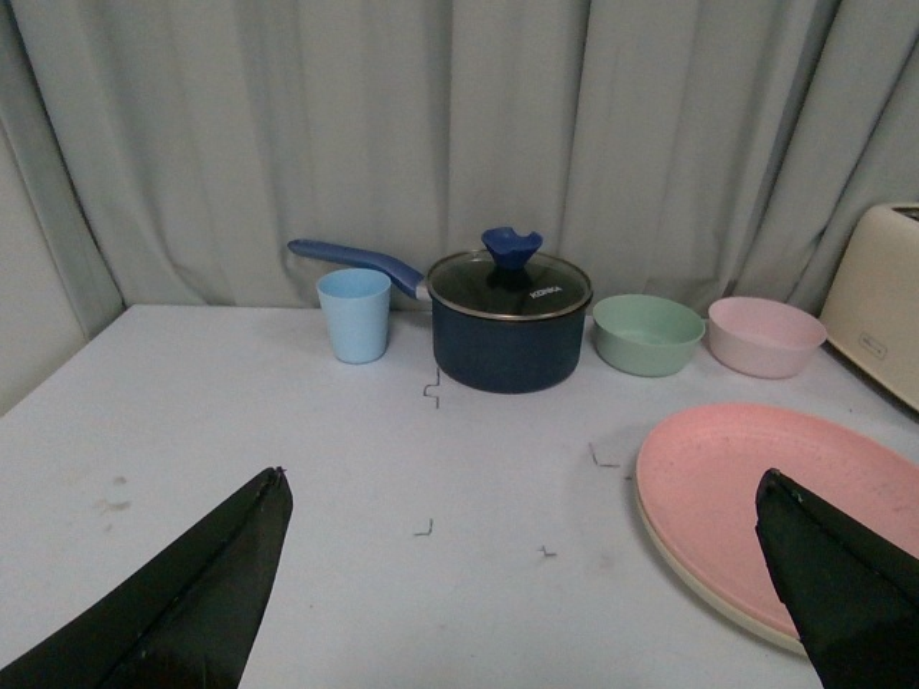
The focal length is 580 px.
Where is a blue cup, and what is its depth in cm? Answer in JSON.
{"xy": [365, 309], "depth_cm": 57.4}
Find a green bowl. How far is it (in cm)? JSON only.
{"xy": [639, 345], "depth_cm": 58.0}
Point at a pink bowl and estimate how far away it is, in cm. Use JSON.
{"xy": [770, 329], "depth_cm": 66.4}
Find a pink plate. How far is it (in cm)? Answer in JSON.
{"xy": [707, 455], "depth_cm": 47.6}
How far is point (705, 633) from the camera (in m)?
0.352
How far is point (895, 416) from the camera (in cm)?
55.3
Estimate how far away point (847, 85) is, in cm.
53.9
